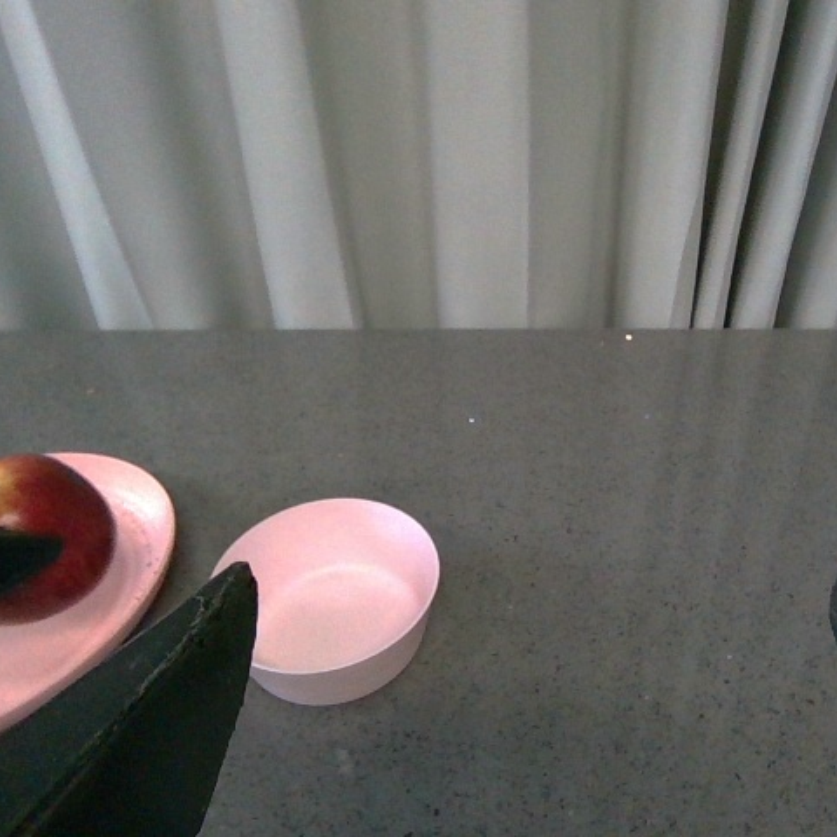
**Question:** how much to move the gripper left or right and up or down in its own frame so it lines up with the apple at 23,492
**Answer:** The in-plane displacement from the gripper axis to the apple at 23,492 amounts to 9.4in left and 5.1in down.

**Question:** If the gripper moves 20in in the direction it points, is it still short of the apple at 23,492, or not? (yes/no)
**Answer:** No

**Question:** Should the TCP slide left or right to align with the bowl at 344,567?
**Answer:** Left!

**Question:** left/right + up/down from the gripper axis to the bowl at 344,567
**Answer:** The in-plane displacement from the gripper axis to the bowl at 344,567 amounts to 3.8in left and 8.5in down.

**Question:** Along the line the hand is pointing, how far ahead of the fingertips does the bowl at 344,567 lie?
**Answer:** 9.7in more.

